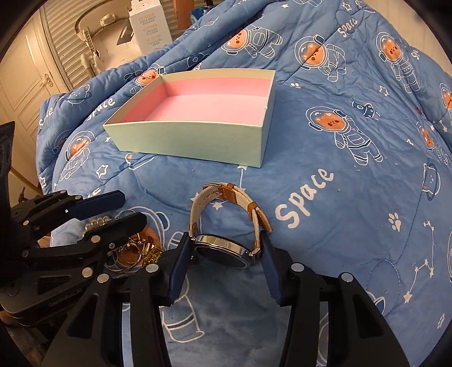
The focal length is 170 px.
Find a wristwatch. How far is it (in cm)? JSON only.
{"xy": [222, 250], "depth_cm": 9.8}
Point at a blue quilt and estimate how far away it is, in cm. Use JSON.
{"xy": [352, 185], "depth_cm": 13.5}
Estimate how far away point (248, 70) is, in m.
0.206
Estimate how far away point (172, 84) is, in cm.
25.6
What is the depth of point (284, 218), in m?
0.131
